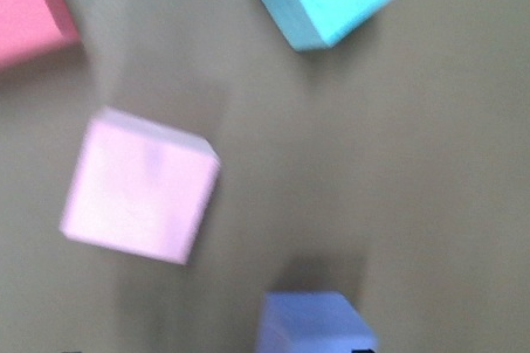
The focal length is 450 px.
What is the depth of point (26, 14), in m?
0.193
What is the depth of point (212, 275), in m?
0.311
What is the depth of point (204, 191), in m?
0.232
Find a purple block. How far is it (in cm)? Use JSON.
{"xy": [311, 330], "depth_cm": 27.9}
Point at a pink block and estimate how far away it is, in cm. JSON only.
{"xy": [145, 174], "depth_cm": 22.3}
